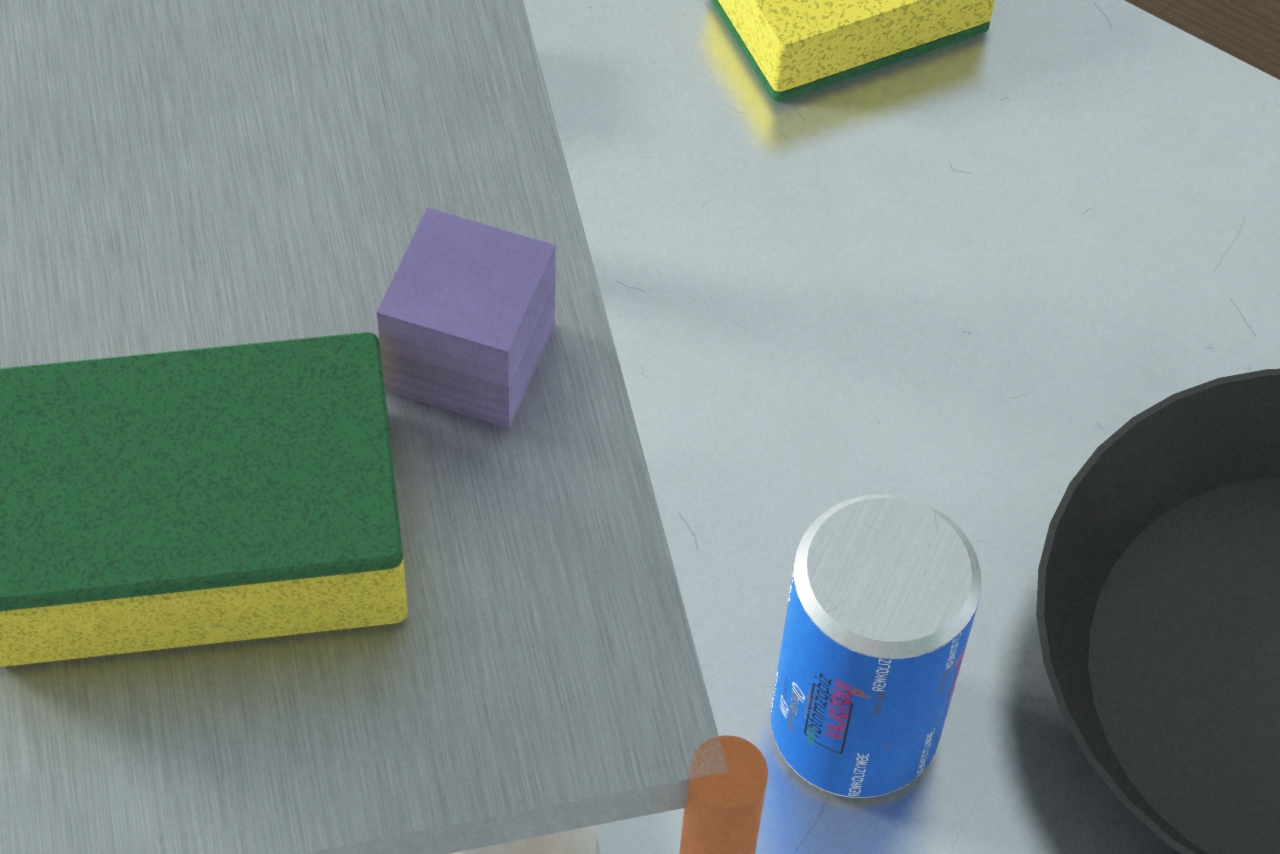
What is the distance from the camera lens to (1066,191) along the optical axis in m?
1.19

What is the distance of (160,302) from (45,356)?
3.4 centimetres

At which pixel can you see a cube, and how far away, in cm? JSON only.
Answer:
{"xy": [467, 316], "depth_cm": 69.1}

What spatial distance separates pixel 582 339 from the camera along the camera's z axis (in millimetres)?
732

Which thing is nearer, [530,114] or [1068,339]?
[530,114]

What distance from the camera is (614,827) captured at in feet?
3.33

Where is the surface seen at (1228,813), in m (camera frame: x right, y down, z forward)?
(0.224, 0.147, 1.022)

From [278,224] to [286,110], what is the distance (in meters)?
0.04

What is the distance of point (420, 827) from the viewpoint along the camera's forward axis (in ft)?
2.14

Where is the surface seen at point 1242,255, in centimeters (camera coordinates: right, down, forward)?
(26.3, -7.5, 117.1)

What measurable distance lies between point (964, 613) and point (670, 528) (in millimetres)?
186

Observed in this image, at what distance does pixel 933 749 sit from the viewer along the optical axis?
101.9cm

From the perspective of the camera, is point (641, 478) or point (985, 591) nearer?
point (641, 478)

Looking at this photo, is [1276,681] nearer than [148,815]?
No

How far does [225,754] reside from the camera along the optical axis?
2.170ft

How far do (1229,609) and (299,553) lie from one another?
526 millimetres

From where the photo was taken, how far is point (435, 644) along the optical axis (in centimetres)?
68.0

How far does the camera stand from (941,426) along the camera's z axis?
3.669 ft
